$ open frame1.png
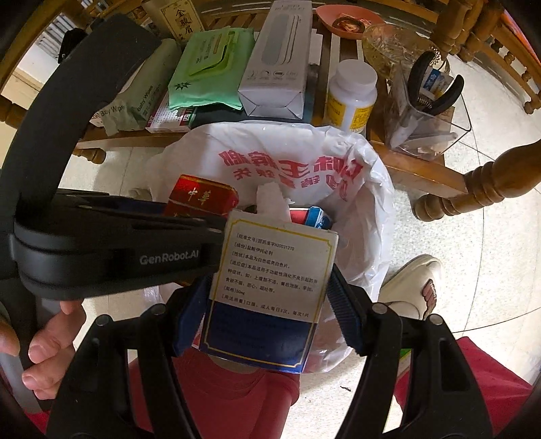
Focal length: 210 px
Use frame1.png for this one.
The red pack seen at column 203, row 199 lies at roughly 0.159 m from the camera.
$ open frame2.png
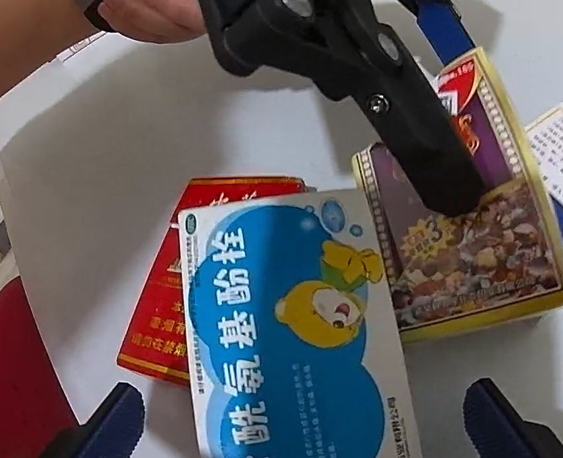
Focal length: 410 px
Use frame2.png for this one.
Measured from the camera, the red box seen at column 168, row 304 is 0.148 m away.
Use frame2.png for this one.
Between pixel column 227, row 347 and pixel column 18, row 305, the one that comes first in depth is pixel column 227, row 347.
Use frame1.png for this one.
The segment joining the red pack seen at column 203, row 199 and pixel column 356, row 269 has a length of 0.143 m.
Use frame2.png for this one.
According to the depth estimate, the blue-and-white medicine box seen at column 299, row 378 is 0.100 m from the camera.
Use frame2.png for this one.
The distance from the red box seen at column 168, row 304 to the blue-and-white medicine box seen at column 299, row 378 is 0.068 m.
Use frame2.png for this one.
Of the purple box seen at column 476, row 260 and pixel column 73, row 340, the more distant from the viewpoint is pixel column 73, row 340.
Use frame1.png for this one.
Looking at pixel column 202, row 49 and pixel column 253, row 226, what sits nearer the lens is pixel column 253, row 226.
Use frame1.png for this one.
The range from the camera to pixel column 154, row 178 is 0.191 m.
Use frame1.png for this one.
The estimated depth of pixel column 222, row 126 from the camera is 0.190 m.
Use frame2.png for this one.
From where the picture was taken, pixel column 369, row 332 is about 0.107 m away.
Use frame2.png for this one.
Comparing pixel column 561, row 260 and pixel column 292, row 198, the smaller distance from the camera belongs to pixel column 561, row 260.
